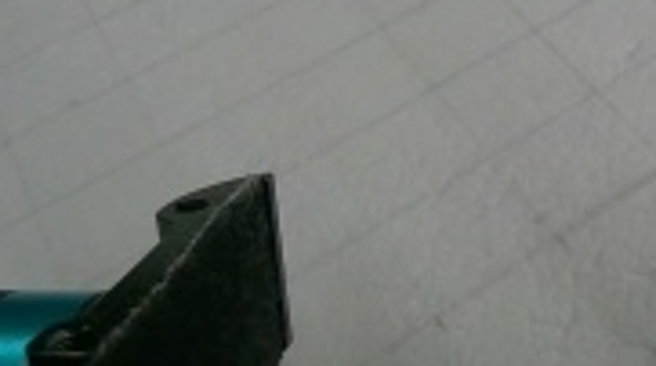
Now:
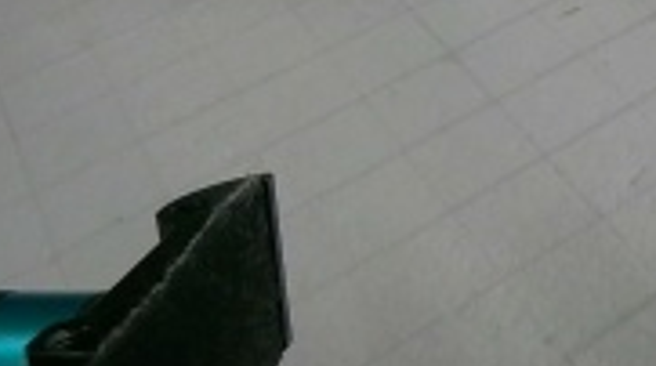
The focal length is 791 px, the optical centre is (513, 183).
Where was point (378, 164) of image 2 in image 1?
[354, 42]
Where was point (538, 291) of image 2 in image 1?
[527, 169]
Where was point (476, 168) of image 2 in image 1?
[460, 44]
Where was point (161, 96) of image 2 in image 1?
out of view
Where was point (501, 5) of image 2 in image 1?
out of view
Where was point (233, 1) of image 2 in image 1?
out of view
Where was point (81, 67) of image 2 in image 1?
out of view
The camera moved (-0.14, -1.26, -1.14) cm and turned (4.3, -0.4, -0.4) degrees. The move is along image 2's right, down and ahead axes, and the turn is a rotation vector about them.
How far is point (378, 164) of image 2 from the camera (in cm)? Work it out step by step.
Match in image 1: (354, 42)
Lens distortion: small
With the camera's turn undone = (354, 42) rotated by (-4.3, 0.4, 0.4) degrees = (362, 102)
Parallax in y = 102 − 164 = -62 px
Pixels from centre = 102 − 183 = -81 px
Depth = (focal length × move down − pixels from centre × move ahead) ÷ parallax = (791 × (-1.26) − (-81) × (-1.14)) ÷ (-62) = (-996.66 − 92.34) ÷ (-62) = -1089 ÷ (-62) = 17.6 cm
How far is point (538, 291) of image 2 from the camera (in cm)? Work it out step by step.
Match in image 1: (527, 169)
Lens distortion: small
With the camera's turn undone = (527, 169) rotated by (-4.3, 0.4, 0.4) degrees = (532, 229)
Parallax in y = 229 − 291 = -62 px
Pixels from centre = 229 − 183 = 46 px
Depth = (focal length × move down − pixels from centre × move ahead) ÷ parallax = (791 × (-1.26) − 46 × (-1.14)) ÷ (-62) = (-996.66 − (-52.44)) ÷ (-62) = -944.22 ÷ (-62) = 15.2 cm
